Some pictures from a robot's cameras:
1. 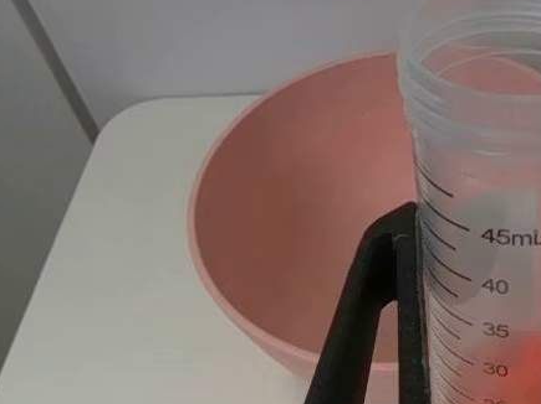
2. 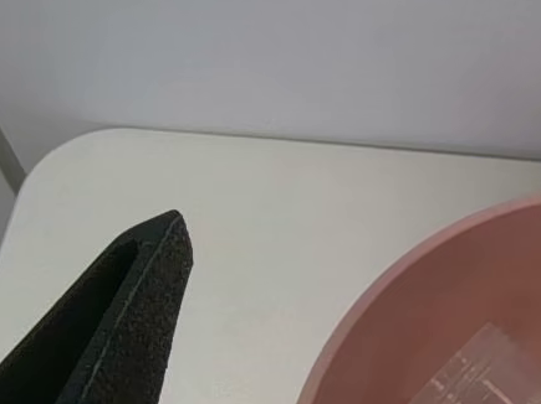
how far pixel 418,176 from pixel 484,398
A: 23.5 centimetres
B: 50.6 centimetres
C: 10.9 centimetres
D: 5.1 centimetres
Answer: C: 10.9 centimetres
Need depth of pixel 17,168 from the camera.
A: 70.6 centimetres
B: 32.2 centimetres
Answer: B: 32.2 centimetres
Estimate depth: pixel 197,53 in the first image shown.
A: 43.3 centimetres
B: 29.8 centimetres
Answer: A: 43.3 centimetres
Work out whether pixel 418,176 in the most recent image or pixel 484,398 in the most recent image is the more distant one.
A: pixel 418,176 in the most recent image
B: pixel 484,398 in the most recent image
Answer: A: pixel 418,176 in the most recent image
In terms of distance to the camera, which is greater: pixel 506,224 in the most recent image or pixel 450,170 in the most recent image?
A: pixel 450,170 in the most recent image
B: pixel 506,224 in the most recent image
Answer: A: pixel 450,170 in the most recent image
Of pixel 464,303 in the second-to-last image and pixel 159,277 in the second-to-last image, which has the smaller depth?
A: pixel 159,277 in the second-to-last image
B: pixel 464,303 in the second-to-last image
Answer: B: pixel 464,303 in the second-to-last image
